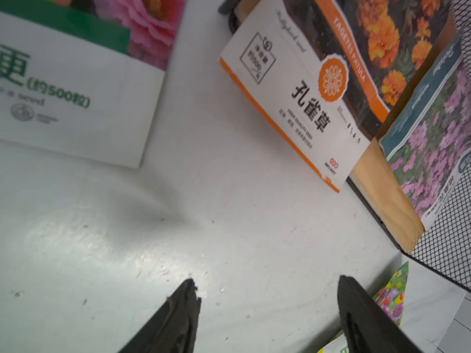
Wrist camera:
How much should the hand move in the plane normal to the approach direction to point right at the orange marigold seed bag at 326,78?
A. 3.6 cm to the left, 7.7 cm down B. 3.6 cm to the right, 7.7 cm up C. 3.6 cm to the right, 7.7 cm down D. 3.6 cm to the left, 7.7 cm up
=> B
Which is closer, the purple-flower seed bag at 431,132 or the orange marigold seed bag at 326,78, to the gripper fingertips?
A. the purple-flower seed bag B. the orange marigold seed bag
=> B
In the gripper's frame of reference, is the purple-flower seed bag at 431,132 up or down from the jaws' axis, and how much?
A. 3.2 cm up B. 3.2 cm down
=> A
